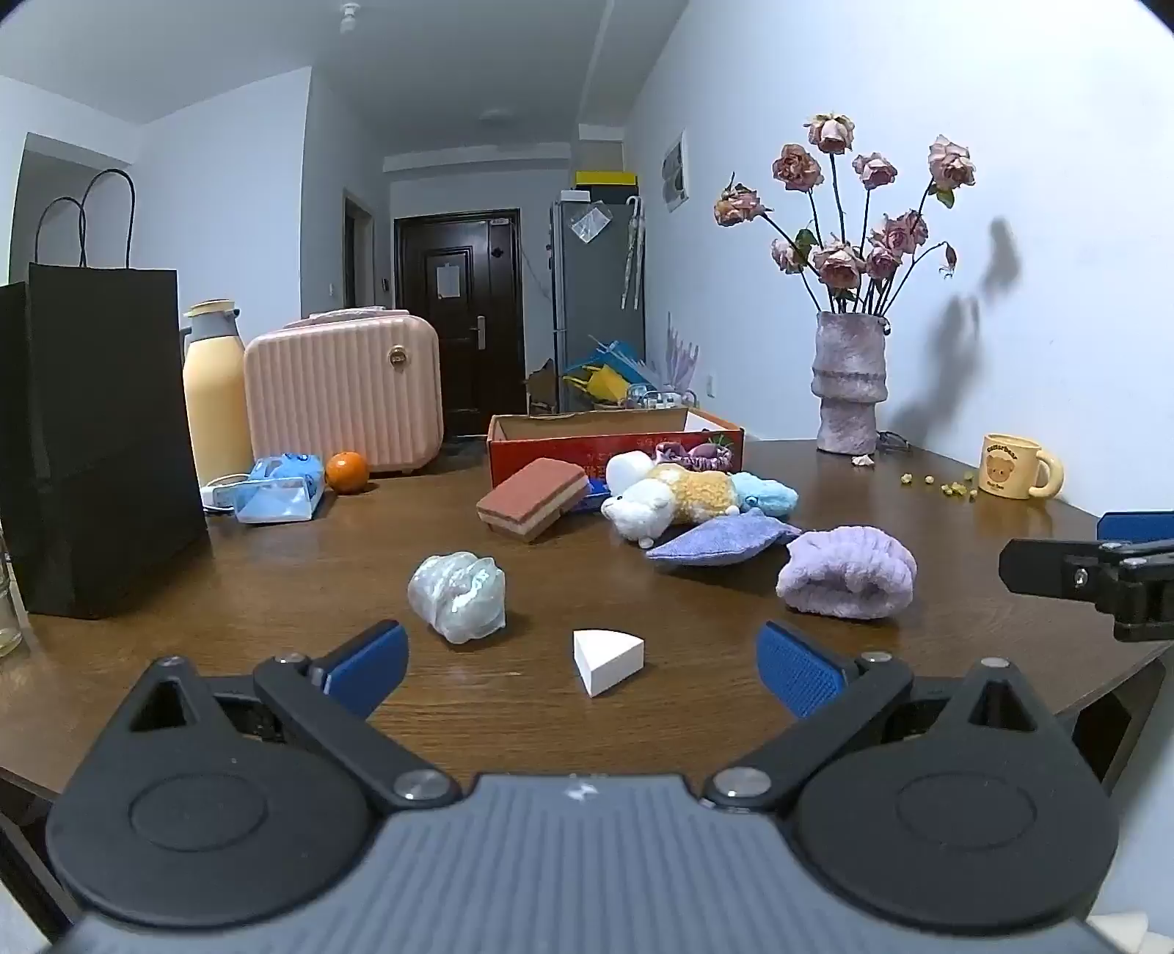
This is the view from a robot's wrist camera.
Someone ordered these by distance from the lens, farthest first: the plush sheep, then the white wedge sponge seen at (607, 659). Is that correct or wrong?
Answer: correct
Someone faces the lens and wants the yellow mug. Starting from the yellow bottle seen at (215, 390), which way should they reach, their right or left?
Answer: left
